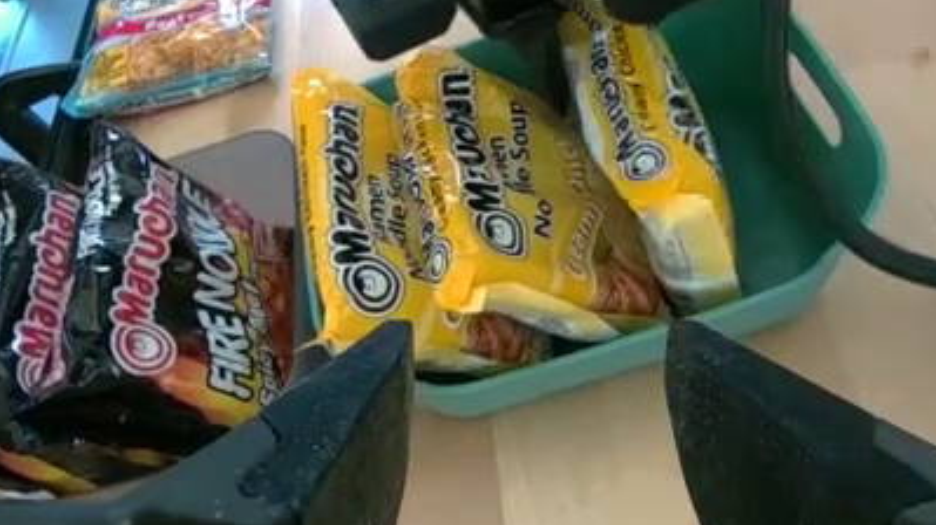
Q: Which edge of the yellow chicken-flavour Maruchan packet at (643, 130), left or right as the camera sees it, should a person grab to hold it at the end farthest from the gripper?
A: right
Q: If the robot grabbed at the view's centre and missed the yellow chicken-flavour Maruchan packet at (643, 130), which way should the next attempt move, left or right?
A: right
